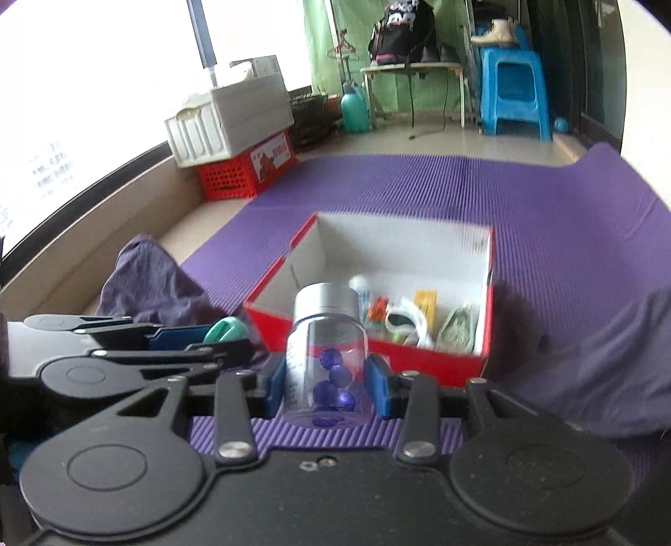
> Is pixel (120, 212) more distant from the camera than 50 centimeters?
yes
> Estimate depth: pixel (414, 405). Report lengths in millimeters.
75 millimeters
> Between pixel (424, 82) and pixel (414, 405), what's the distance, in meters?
1.839 meters
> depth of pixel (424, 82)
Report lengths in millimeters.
1411 millimeters
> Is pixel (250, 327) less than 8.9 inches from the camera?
no
